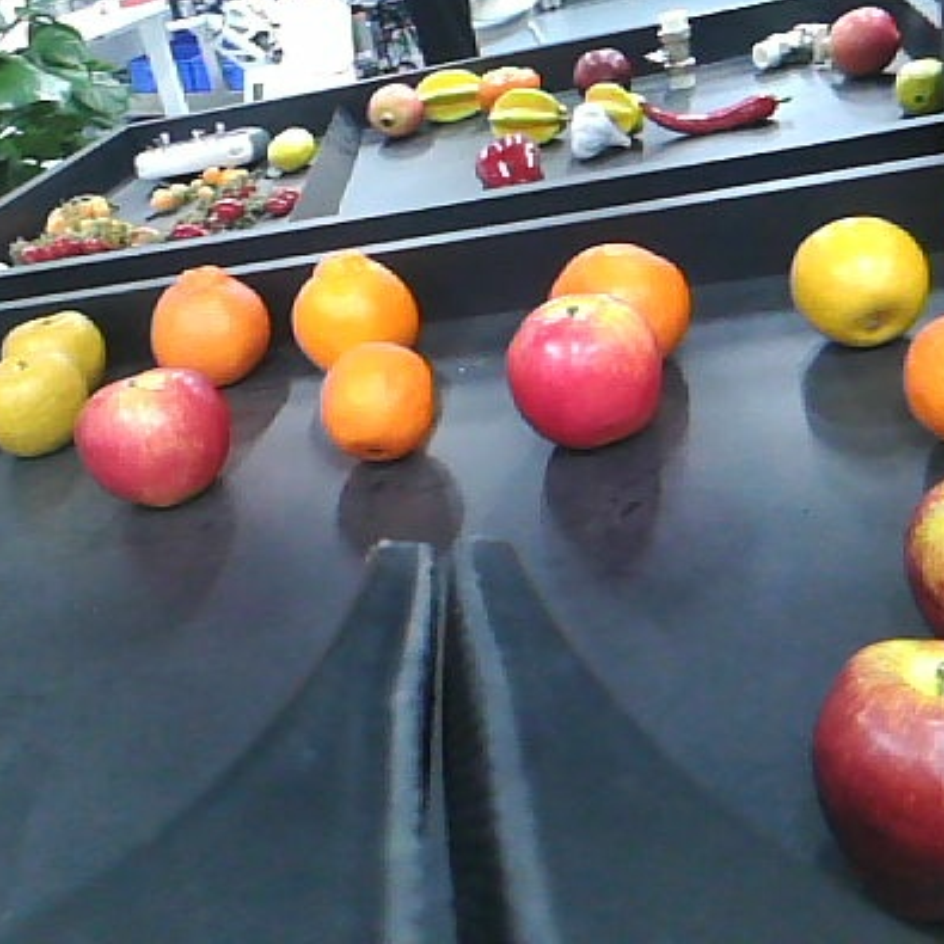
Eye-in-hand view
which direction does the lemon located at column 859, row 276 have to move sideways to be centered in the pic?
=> left
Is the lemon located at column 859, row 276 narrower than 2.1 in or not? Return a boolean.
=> false
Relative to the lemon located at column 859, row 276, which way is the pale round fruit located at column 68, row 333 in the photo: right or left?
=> left
